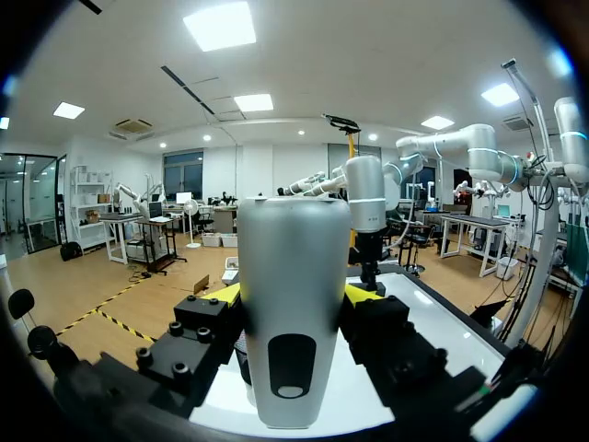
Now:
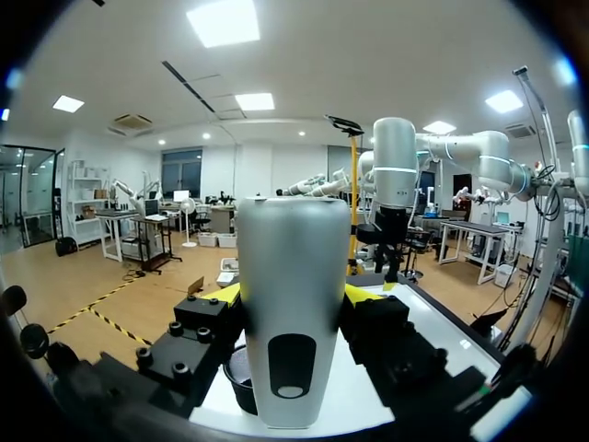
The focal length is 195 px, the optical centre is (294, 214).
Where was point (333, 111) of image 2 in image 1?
[331, 110]
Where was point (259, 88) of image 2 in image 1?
[257, 90]
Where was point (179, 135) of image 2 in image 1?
[180, 138]
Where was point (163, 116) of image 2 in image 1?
[163, 120]
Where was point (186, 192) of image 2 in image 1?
[188, 194]
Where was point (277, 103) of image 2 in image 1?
[276, 103]
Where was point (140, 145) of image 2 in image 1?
[141, 149]
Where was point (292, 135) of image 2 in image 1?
[291, 135]
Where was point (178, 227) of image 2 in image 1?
[181, 229]
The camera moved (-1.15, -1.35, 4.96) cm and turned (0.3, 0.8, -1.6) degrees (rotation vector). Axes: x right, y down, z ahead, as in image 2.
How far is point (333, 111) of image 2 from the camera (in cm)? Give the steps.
In image 1: (331, 110)
Lens distortion: too large to triangulate
Depth by eye ≈ 320.7 cm
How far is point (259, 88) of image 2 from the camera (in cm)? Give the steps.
In image 1: (257, 90)
Lens distortion: too large to triangulate
Depth by eye ≈ 238.1 cm
